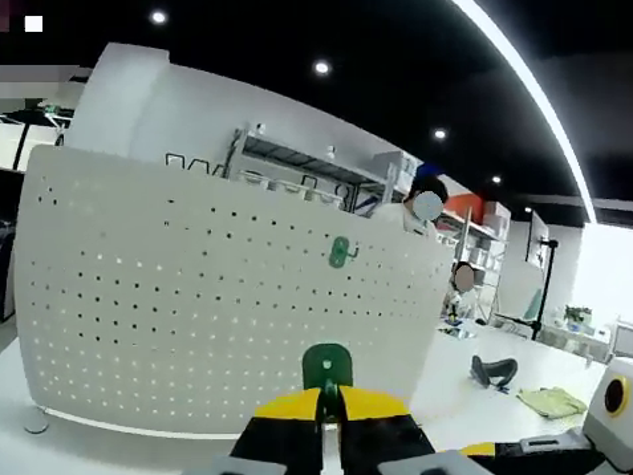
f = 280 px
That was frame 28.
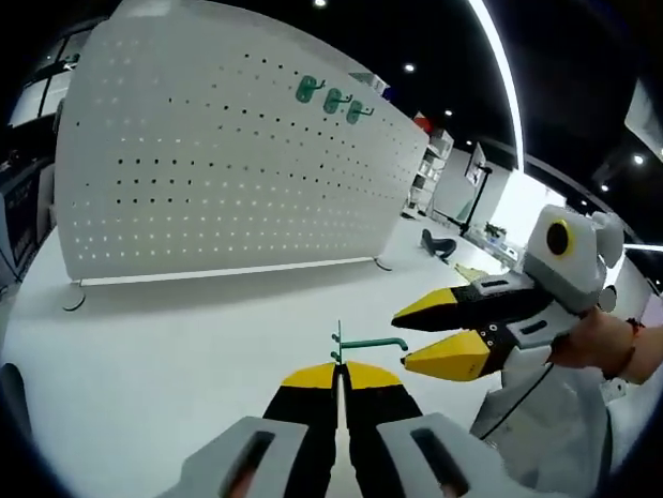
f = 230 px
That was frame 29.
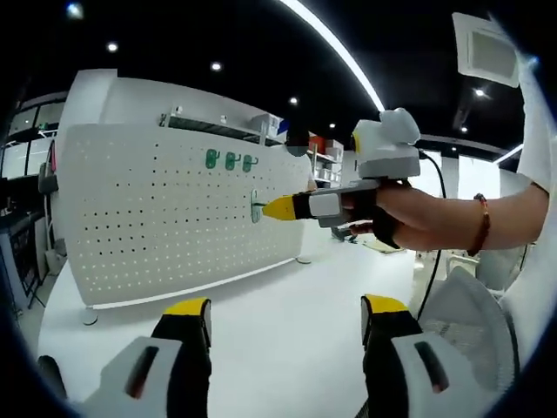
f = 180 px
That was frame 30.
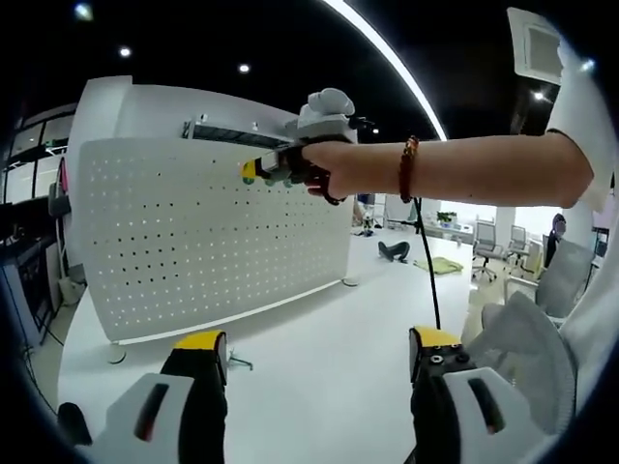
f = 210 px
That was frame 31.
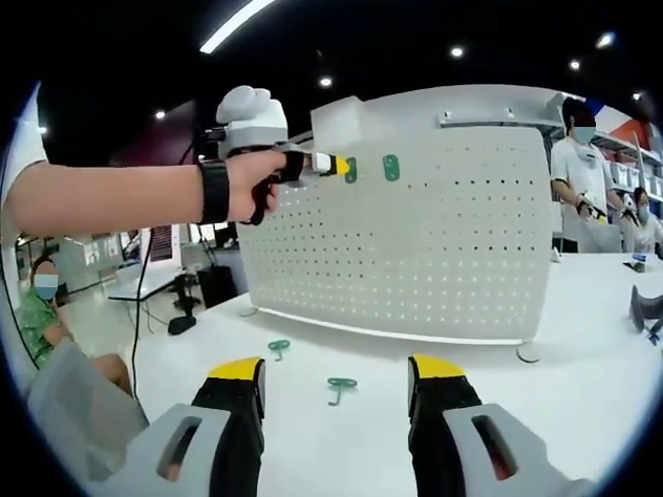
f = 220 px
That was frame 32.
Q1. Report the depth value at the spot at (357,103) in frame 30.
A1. 10.6 ft

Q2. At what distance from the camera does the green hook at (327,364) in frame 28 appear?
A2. 0.4 ft

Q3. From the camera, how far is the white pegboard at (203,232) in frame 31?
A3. 1.1 ft

